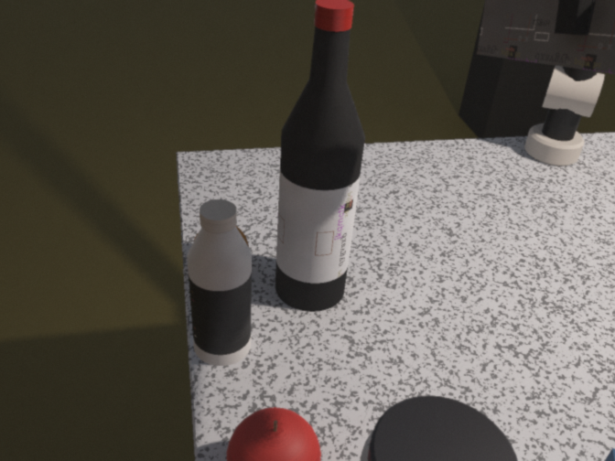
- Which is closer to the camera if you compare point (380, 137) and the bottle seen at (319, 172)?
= bottle seen at (319, 172)
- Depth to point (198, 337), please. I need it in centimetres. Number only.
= 54.3
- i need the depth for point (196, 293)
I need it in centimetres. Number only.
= 50.8
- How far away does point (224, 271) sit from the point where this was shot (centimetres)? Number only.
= 48.9
